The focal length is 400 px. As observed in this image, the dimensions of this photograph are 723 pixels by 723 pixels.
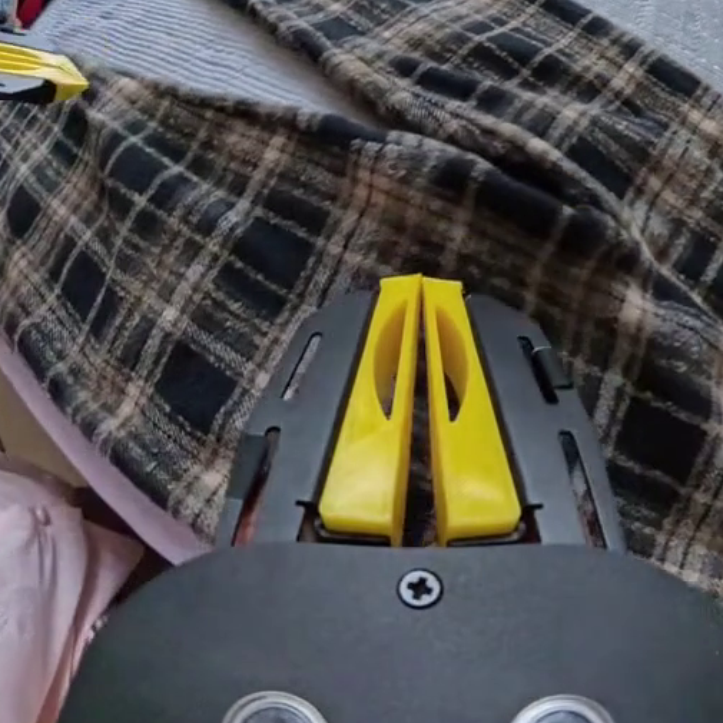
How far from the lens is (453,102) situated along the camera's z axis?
21.3 centimetres

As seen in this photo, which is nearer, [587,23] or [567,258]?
[567,258]

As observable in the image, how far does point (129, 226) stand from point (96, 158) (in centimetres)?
8.8

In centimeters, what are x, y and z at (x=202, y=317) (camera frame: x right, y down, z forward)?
(-9.5, -2.4, 23.3)

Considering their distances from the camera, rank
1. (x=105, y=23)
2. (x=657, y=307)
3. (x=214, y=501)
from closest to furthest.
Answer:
1. (x=657, y=307)
2. (x=214, y=501)
3. (x=105, y=23)

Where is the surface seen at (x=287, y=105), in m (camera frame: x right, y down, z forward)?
(-0.056, -0.167, 0.233)

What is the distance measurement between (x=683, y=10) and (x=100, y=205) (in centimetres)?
65.4

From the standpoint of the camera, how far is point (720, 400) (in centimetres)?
15.8

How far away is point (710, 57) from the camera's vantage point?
0.760 ft

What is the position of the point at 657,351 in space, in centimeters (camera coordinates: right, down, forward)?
(15.0, 0.1, 17.0)

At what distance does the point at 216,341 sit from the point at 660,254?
0.886 ft

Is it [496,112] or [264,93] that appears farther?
[264,93]

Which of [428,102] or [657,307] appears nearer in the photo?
[657,307]

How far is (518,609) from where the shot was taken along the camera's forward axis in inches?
1.85

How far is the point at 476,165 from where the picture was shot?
192 mm

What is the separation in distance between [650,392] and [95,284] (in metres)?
0.350

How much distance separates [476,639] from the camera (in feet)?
0.149

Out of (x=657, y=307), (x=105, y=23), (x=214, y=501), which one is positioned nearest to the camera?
(x=657, y=307)

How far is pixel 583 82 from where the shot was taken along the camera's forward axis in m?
0.231

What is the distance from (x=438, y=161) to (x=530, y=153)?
0.170ft

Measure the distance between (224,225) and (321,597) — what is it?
9.22 inches

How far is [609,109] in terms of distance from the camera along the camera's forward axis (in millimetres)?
229

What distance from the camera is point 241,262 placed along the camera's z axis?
0.772 feet
